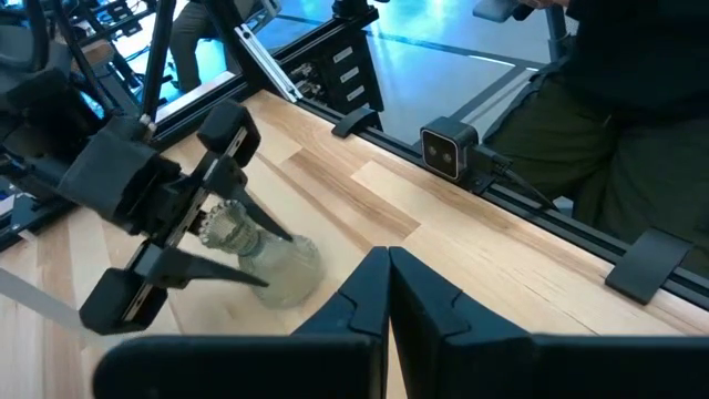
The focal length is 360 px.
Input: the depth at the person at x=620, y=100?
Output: 57.2 cm
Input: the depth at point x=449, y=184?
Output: 34.7 cm
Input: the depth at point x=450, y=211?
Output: 32.6 cm
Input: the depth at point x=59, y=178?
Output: 24.2 cm
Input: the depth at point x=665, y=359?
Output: 3.5 cm
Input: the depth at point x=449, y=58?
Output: 226.5 cm
